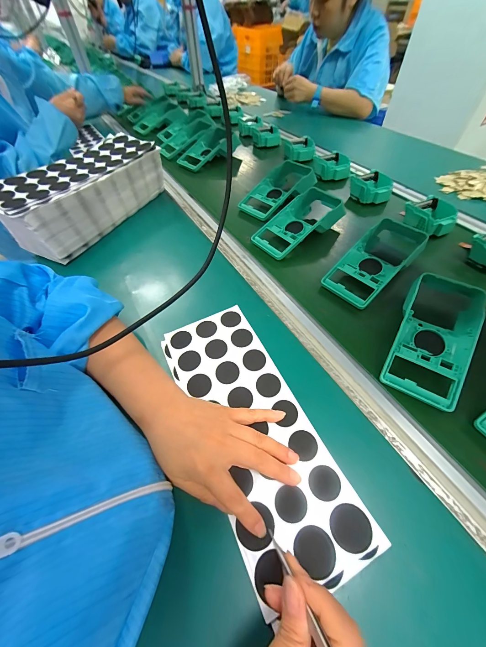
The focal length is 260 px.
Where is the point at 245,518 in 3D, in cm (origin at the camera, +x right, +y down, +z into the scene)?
(0.2, 16.9, 22.2)

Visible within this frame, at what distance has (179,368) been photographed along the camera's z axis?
1.081 feet

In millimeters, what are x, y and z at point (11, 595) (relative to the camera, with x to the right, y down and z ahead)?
(-124, 145, 137)

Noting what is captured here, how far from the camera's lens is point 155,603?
0.212 metres

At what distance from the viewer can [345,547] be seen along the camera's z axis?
220 mm

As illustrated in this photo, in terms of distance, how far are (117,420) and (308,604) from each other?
0.665ft

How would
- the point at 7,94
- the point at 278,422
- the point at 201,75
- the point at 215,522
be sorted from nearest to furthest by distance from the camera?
the point at 215,522 → the point at 278,422 → the point at 7,94 → the point at 201,75

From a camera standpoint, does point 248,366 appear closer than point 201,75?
Yes

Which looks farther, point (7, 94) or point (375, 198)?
point (7, 94)

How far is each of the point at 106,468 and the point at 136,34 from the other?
269.6 centimetres

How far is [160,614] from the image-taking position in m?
0.208

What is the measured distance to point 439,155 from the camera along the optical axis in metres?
0.751

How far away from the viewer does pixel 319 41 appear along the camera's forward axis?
0.943 m

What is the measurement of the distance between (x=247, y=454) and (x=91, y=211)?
0.490 metres

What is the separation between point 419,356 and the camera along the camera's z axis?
318mm

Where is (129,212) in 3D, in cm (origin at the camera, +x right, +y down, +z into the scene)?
(-24.1, -23.5, 54.2)

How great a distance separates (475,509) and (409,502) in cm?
5.8

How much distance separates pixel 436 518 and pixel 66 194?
0.647 metres

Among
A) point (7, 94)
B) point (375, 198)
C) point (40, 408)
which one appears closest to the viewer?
point (40, 408)

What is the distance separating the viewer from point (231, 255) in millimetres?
470

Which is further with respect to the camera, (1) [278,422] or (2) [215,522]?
(1) [278,422]

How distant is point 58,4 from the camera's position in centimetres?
80.6

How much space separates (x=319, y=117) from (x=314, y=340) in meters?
1.011
